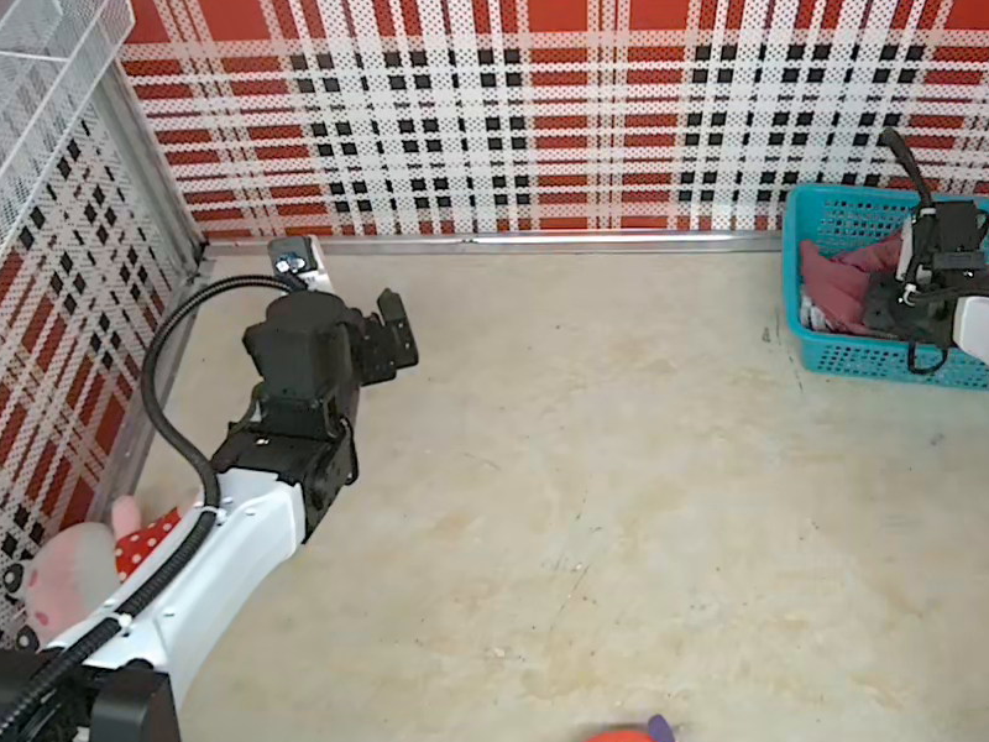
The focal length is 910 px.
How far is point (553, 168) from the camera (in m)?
1.21
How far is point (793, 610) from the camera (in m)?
0.91
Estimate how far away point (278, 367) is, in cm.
64.0
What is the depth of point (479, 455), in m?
1.03
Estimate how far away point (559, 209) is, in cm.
128.0
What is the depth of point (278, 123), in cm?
113.5
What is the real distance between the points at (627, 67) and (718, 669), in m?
0.68
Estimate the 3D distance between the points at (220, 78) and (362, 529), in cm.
55.9
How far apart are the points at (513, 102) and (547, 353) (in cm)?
31.3
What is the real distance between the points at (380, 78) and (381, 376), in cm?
45.6
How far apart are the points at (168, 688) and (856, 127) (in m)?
1.01
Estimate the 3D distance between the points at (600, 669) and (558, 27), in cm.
69.7
